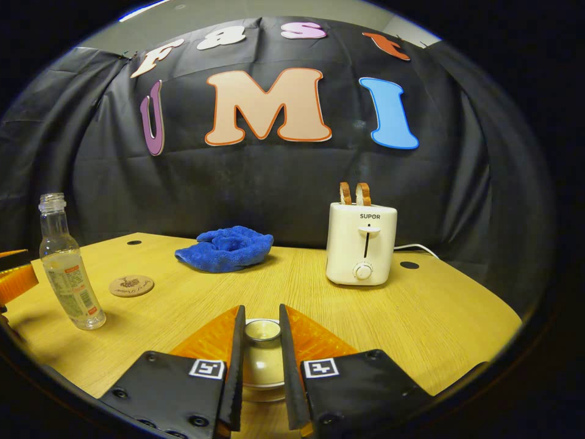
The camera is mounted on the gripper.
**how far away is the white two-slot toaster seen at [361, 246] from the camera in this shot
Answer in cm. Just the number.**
35.9

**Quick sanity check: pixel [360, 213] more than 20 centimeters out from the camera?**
yes

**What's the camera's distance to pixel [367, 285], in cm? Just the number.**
36.3

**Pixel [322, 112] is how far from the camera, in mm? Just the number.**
521

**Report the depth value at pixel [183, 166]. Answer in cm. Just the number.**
55.9

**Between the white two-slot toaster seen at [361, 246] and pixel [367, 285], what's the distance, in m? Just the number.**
0.095

